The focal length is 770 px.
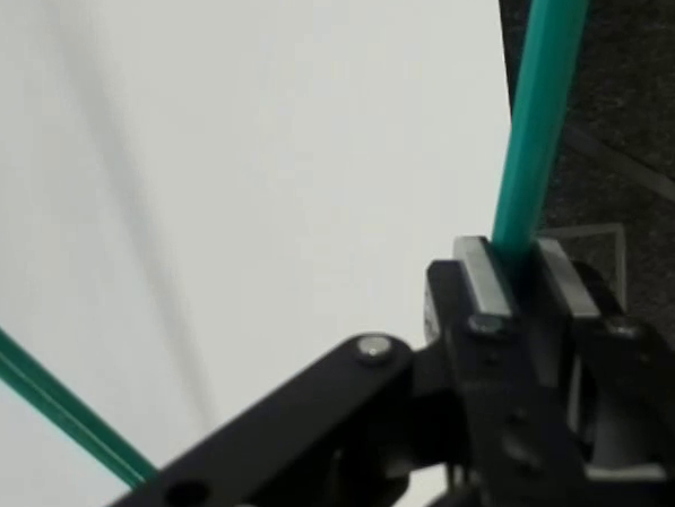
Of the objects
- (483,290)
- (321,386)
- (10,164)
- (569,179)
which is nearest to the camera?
(321,386)

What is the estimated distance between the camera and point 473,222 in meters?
0.35

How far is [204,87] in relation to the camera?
12.92 inches

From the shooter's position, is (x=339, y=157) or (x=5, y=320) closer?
(x=339, y=157)

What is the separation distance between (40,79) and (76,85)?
0.051 ft

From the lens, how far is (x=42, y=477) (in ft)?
1.40

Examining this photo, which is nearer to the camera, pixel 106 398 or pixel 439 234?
pixel 439 234

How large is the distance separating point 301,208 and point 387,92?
6.6 cm

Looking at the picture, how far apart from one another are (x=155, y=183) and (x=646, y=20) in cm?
88.5

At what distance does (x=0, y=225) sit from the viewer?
14.26 inches

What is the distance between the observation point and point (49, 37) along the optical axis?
0.32 metres

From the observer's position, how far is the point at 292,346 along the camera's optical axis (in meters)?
0.38

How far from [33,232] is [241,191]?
0.330ft

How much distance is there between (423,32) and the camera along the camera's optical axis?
0.31 m

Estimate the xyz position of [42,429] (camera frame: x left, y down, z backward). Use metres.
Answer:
(0.153, 0.090, -0.413)

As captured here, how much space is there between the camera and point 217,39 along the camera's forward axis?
31.9cm

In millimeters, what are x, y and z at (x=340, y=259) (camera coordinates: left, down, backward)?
(-2, 3, -361)
